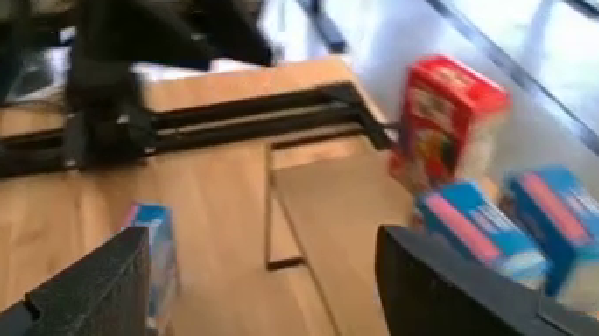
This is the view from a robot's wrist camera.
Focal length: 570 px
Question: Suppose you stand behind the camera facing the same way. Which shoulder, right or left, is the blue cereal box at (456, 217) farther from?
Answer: left

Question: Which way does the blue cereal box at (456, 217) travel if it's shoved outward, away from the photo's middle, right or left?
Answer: right

